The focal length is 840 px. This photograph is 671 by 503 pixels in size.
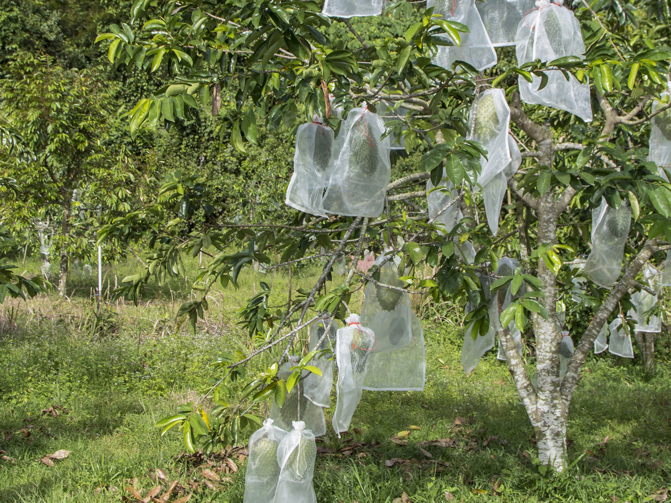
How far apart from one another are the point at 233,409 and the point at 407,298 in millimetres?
749

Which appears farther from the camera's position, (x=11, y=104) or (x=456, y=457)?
(x=11, y=104)

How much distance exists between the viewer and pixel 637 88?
3.76 meters

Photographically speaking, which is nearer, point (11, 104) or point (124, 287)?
point (124, 287)

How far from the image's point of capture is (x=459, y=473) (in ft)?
13.4

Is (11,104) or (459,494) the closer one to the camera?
(459,494)

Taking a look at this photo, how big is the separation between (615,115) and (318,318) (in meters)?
1.55

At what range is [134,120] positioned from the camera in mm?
2581

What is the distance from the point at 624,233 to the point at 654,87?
2.16 feet

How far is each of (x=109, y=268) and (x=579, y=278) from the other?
7008 millimetres

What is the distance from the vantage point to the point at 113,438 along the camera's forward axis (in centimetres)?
498

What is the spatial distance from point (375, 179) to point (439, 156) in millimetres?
299

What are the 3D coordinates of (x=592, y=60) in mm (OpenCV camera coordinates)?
(765, -566, 2425)

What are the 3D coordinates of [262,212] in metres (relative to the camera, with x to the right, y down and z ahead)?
(-0.56, -0.31, 6.62)

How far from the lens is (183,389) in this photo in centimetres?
604

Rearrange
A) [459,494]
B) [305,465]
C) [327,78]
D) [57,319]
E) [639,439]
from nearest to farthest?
[327,78]
[305,465]
[459,494]
[639,439]
[57,319]

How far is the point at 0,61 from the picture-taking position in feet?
56.7

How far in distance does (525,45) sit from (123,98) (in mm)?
13558

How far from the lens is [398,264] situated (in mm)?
3203

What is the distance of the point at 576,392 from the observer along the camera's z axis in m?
6.11

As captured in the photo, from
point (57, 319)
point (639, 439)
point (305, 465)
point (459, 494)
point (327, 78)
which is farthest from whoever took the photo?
point (57, 319)

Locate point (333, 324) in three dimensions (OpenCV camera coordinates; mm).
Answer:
(-3, 246, 3004)

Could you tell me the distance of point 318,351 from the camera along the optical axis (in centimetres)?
290
